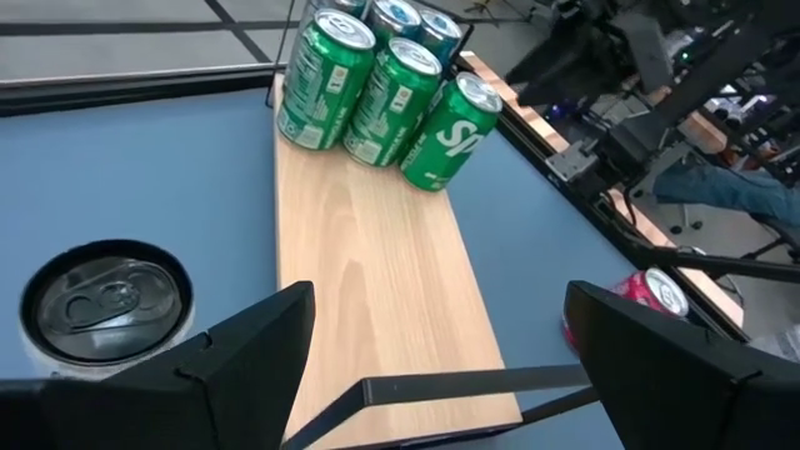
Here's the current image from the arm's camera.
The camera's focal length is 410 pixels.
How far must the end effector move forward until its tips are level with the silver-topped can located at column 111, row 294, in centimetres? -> Approx. 4 centimetres
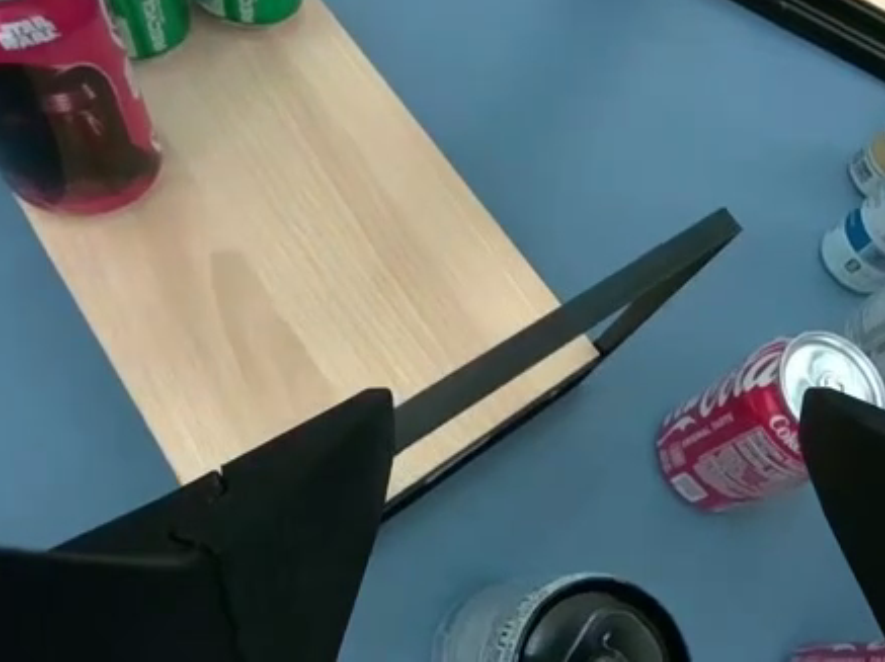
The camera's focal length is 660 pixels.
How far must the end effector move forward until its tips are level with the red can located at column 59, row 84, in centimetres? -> Approx. 17 centimetres
